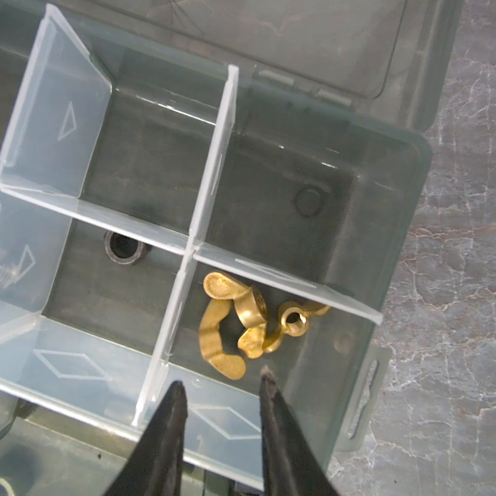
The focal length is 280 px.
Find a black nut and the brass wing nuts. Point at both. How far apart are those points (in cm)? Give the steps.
Black nut: at (120, 249), depth ≈ 15.1 cm
Brass wing nuts: at (251, 311), depth ≈ 14.1 cm
Offset across the image ≈ 7.6 cm
Depth offset = 15.1 - 14.1 = 1.0 cm
Distance = √(offset across the image² + depth offset²) = √(7.6² + 1.0²) = 7.7 cm
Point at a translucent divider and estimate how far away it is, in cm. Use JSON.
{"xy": [161, 346], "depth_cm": 9.9}
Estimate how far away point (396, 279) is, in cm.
15.3
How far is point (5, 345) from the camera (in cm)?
12.1
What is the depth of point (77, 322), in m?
0.157
